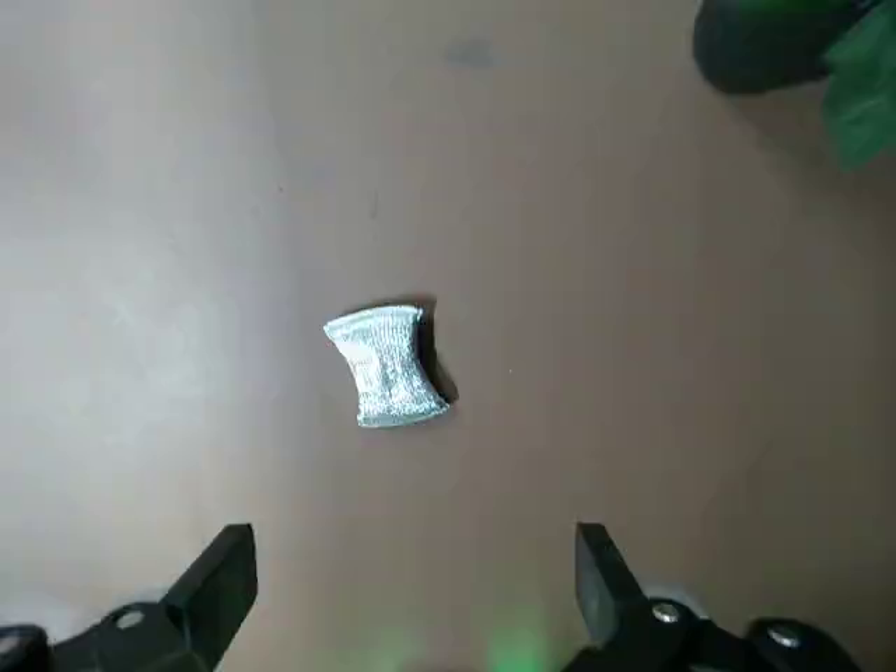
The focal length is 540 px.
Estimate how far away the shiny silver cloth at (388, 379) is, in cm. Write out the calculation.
Actual size: about 11.8 cm
Opposite edges: (370, 310), (401, 424)
Apparent size = sqrt((401 - 370)^2 + (424 - 310)^2) = 118 px
Depth = focal length * actual size / apparent size = 540 * 11.8 / 118 = 54.0 cm
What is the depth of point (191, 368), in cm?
53.7
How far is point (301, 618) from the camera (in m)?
0.630
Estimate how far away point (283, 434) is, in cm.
55.6
